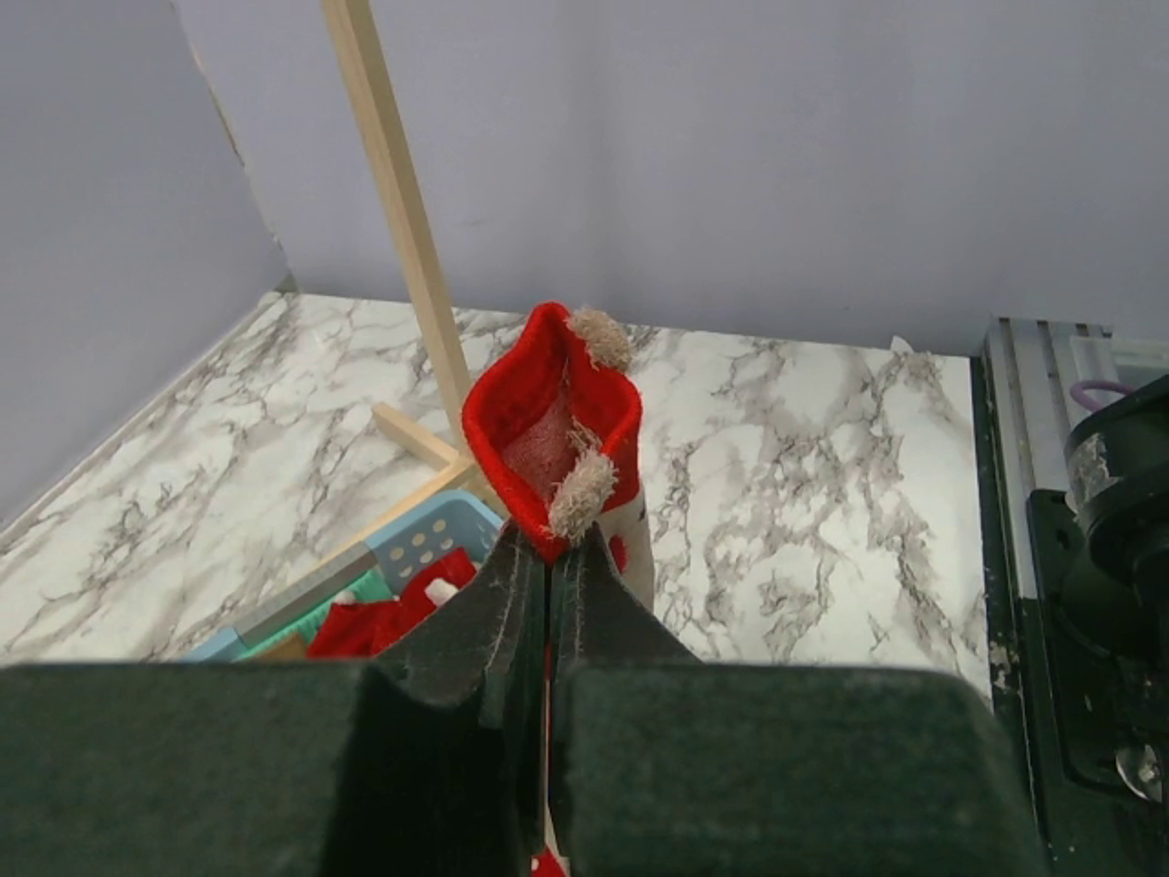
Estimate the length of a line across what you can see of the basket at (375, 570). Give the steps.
Actual span ~ 16.9 cm
Edges: (194, 649), (491, 513)
Span in pixels = sqrt((491 - 194)**2 + (649 - 513)**2) = 327 px
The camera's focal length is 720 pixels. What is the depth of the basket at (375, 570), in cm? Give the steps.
Distance from the camera = focal length * actual span / span in pixels = 720 * 16.9 / 327 = 37.2 cm
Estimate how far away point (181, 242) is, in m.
0.702
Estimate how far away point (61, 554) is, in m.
0.544
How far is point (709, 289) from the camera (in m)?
0.687
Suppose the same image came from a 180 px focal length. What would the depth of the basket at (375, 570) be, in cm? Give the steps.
Distance from the camera = focal length * actual span / span in pixels = 180 * 16.9 / 327 = 9.3 cm
